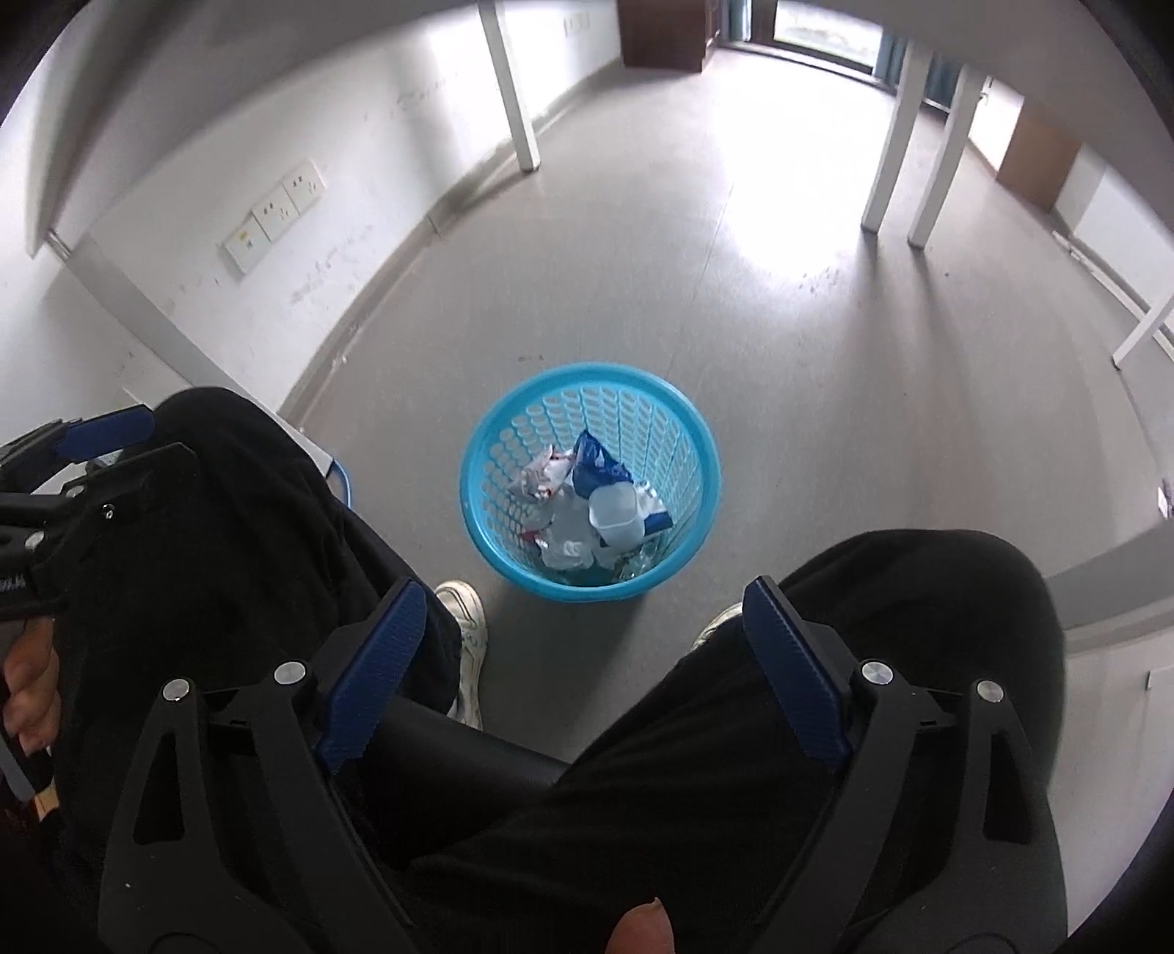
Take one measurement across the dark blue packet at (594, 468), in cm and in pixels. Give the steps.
Actual size ≈ 7.0 cm
Edges: (574, 490), (610, 453)
Apparent size = √((610 - 574)² + (490 - 453)²) = 52 px
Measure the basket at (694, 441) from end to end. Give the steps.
Actual size ≈ 27.0 cm
Edges: (459, 483), (720, 483)
Apparent size = 720 - 459 = 261 px
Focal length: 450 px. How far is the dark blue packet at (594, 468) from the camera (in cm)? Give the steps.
Depth = focal length × actual size / apparent size = 450 × 7.0 / 52 = 60.6 cm
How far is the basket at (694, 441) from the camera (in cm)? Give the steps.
Depth = focal length × actual size / apparent size = 450 × 27.0 / 261 = 46.6 cm
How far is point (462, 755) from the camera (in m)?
0.210
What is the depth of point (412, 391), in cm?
85.2
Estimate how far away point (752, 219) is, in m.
0.968
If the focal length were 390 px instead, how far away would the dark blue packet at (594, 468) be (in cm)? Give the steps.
Depth = focal length × actual size / apparent size = 390 × 7.0 / 52 = 52.5 cm
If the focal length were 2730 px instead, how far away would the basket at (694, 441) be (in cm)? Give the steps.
Depth = focal length × actual size / apparent size = 2730 × 27.0 / 261 = 282.4 cm
